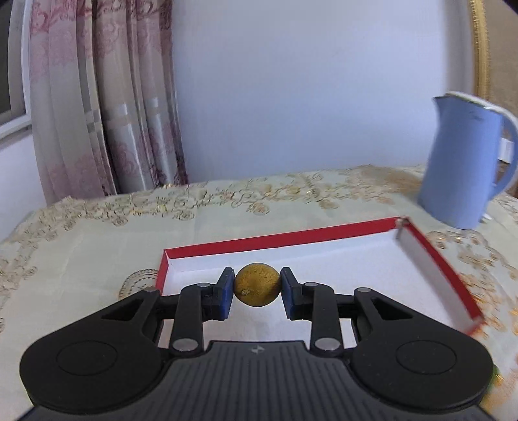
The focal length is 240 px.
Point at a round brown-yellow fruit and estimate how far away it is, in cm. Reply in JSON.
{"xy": [258, 282], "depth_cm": 13.3}
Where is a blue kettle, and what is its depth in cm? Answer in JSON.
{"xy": [457, 187], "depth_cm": 30.9}
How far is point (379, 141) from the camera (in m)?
0.949
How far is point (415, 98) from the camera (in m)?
0.779
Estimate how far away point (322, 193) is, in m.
0.433
